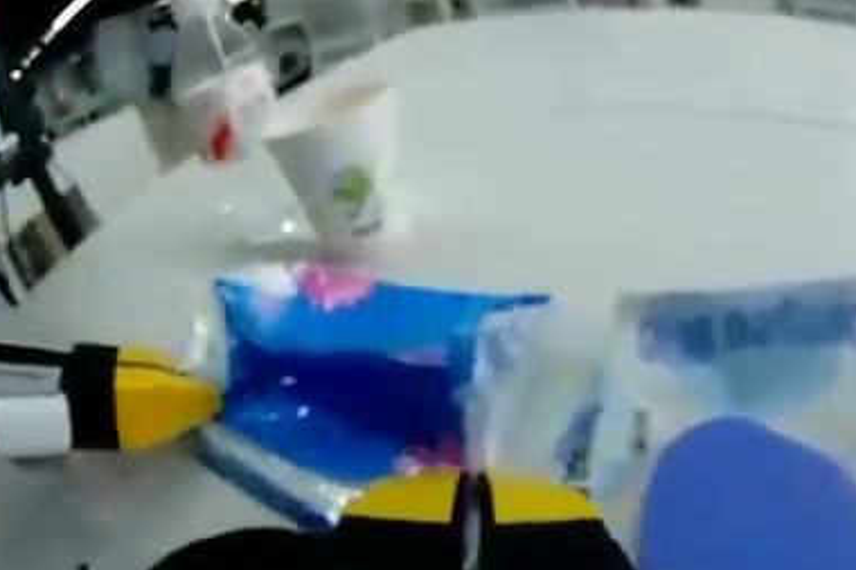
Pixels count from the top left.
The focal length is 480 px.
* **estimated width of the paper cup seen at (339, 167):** 2 inches
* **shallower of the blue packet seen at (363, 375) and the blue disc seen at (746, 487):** the blue disc
